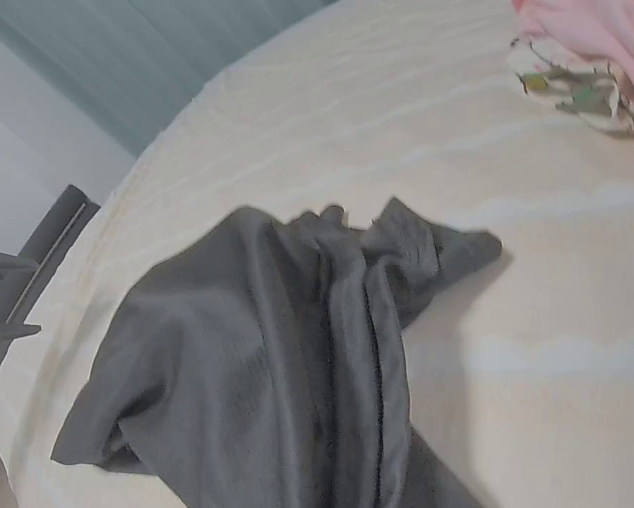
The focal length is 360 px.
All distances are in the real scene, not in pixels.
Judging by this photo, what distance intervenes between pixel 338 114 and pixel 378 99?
0.04 metres

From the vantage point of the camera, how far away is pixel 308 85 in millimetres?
535

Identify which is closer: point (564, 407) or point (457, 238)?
point (564, 407)

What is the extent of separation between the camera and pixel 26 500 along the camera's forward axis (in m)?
0.26

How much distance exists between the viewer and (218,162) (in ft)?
1.74

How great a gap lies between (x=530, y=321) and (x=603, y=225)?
0.199 ft

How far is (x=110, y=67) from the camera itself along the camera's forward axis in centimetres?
191.2

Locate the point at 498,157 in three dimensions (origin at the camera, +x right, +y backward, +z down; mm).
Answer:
(106, -212, -61)

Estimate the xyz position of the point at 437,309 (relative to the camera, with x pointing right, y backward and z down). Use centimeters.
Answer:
(5.6, -16.6, 2.4)

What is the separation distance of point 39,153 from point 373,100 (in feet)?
8.04

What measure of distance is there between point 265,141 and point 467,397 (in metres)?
0.41

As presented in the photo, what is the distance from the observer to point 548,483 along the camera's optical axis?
3.64 inches

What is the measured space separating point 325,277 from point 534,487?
0.424 feet

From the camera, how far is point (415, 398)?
0.14m

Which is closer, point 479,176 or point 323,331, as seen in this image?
point 323,331

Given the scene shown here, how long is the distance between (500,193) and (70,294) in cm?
69.1

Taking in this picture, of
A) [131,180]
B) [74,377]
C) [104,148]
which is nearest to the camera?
[74,377]

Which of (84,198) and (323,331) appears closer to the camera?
(323,331)

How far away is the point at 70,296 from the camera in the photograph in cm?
58.8

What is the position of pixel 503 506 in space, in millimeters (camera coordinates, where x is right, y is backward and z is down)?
(65, -94, 78)

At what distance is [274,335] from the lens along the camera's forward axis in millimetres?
149

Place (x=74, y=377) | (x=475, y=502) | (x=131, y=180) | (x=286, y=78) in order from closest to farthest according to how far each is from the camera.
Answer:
(x=475, y=502) < (x=74, y=377) < (x=286, y=78) < (x=131, y=180)

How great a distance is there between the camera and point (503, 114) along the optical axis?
23.9cm
